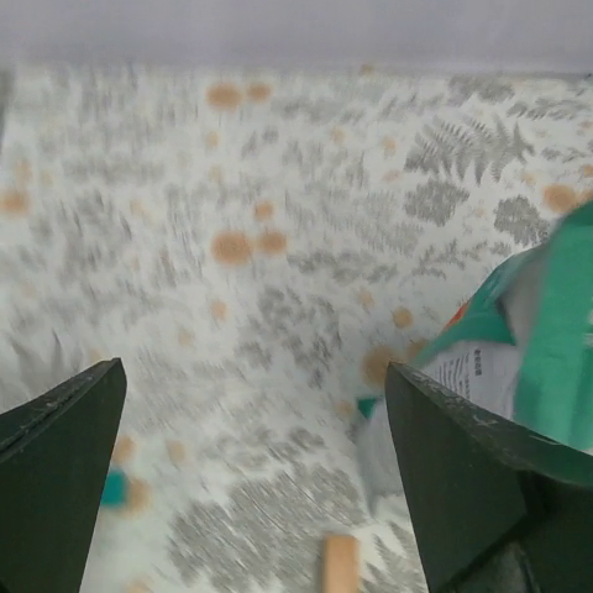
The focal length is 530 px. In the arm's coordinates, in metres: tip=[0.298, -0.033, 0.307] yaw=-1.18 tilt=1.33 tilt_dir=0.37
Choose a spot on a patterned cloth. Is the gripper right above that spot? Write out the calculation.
Patterned cloth: pixel (252, 222)
Spot straight below the gripper: (231, 492)
Gap right in the image ≈ 0.015 m
Gap up in the image ≈ 0.256 m
Image right, in the arm's axes = (cos(yaw), sin(yaw)) = (cos(-1.18), sin(-1.18)) = (0.381, -0.925)
Image up, in the arm's axes = (-sin(yaw), cos(yaw)) = (0.925, 0.381)
Move = gap right · image right + gap up · image up = 0.015 · (0.381, -0.925) + 0.256 · (0.925, 0.381) = (0.243, 0.084) m
Goal = tip + move = (0.298, -0.033) + (0.243, 0.084) = (0.541, 0.051) m
Length of the move = √(0.243² + 0.084²) = 0.257 m
Lined up (within 0.02 m)? 0.257 ≥ 0.02, so no
